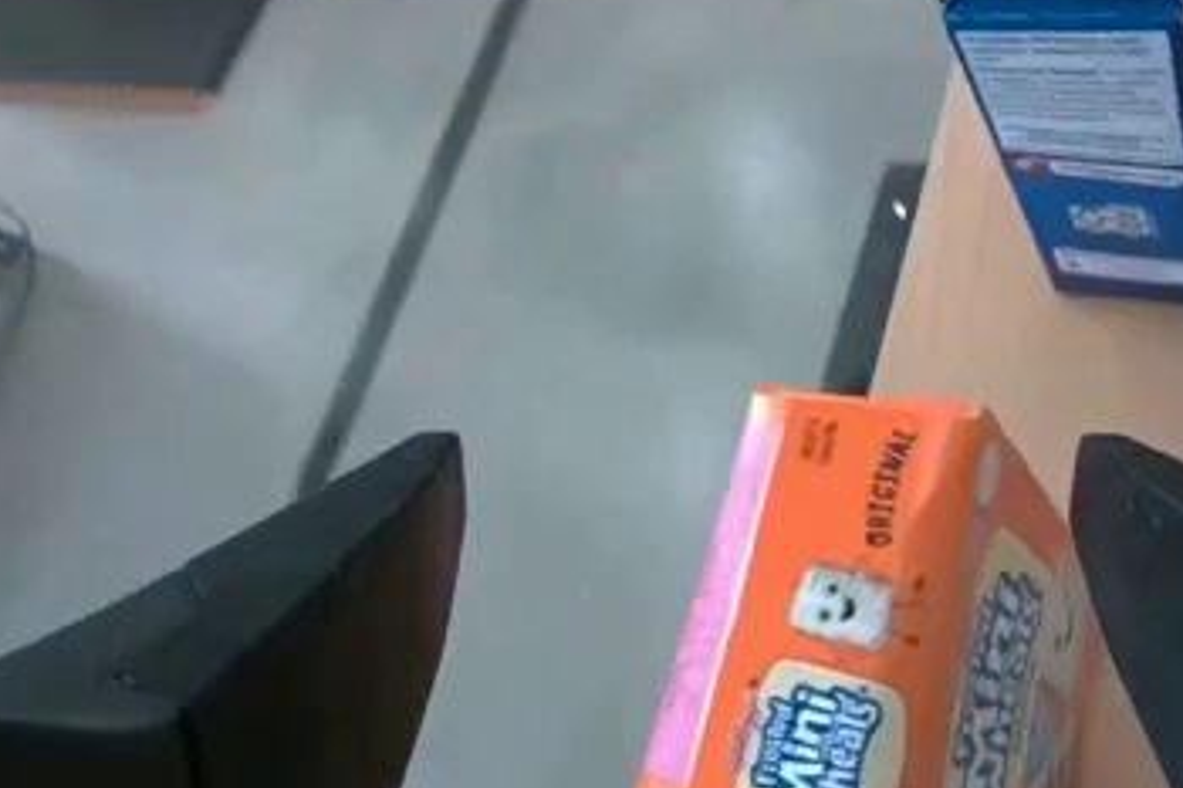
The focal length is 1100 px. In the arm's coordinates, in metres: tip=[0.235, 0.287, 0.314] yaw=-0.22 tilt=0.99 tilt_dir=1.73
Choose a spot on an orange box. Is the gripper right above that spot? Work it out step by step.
Orange box: pixel (863, 661)
Spot straight below the gripper: (964, 619)
Error right in the picture: about -0.012 m
Error up in the picture: about -0.006 m
Picture right, in the arm's axes = (cos(yaw), sin(yaw)) = (cos(-0.22), sin(-0.22)) = (0.976, -0.218)
Picture up, in the arm's axes = (-sin(yaw), cos(yaw)) = (0.218, 0.976)
Move = error right * picture right + error up * picture up = -0.012 * (0.976, -0.218) + (-0.006) * (0.218, 0.976) = (-0.013, -0.003) m
New position = tip + move = (0.235, 0.287) + (-0.013, -0.003) = (0.222, 0.284) m
Length of the move = sqrt((-0.013)^2 + (-0.003)^2) = 0.013 m
Lined up (within 0.02 m)? 0.013 < 0.02, so yes
